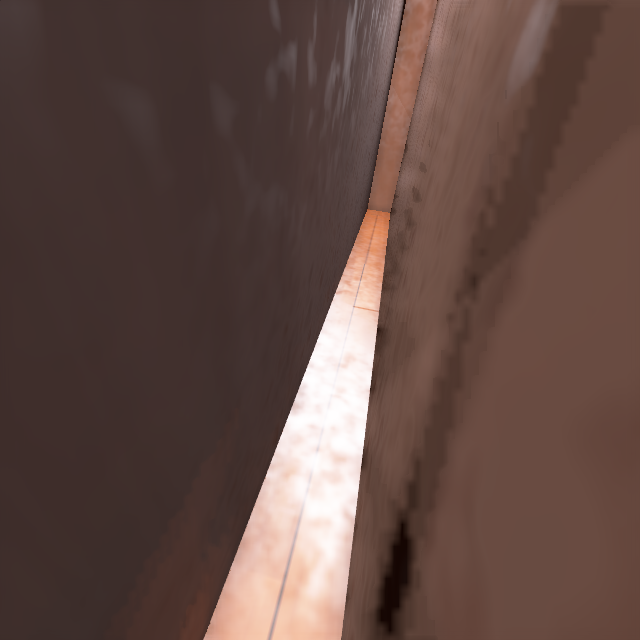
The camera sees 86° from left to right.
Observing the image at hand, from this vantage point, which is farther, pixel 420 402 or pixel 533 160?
pixel 420 402

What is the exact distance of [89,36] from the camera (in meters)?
0.102

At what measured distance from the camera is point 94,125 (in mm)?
110

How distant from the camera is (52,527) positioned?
0.128m

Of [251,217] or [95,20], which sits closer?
[95,20]

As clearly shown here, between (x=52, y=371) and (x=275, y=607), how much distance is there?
44.1 centimetres

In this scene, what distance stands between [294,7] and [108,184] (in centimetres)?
24.2

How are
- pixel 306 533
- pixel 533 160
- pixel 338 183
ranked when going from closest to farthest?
pixel 533 160, pixel 306 533, pixel 338 183

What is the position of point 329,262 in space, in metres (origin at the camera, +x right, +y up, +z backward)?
(0.022, 0.136, -0.801)

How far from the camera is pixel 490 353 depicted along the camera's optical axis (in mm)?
136

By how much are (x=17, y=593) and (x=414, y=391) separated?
23.7 cm

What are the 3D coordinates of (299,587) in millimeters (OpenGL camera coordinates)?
(-26, -336, -427)

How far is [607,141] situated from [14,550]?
0.217 meters

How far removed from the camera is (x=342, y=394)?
28.69 inches

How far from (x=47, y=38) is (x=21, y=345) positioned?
0.085 m

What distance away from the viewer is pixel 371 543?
12.60 inches

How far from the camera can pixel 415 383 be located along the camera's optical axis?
0.887 ft

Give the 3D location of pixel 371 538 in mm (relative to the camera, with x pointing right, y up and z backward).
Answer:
(49, -210, -326)

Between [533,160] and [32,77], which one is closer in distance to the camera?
[32,77]

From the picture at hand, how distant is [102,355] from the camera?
0.135 meters

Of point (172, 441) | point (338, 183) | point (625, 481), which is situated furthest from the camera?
point (338, 183)

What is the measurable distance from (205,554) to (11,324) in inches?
12.35

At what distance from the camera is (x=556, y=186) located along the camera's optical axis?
0.111 metres
